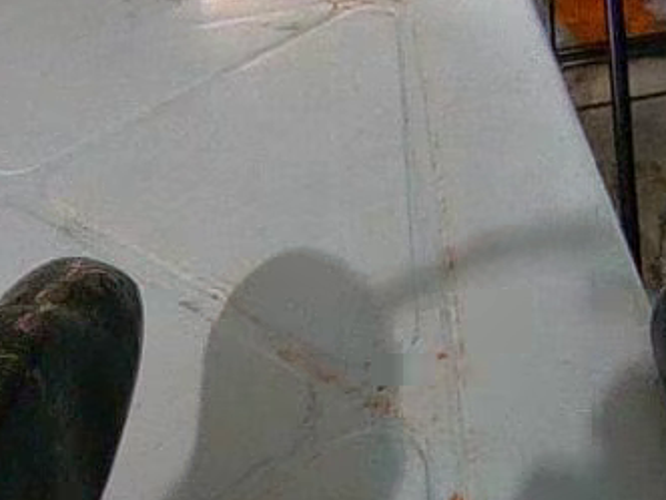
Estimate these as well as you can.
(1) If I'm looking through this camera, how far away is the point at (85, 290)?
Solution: Estimated at 9.2 centimetres.
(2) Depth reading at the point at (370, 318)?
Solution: Somewhere near 13.5 centimetres.
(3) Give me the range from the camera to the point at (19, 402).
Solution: Roughly 6.9 centimetres from the viewpoint.
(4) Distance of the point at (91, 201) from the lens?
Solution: 18.6 centimetres or so.
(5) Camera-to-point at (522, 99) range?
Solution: Maybe 18.0 centimetres.
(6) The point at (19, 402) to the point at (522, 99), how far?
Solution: 13.8 centimetres
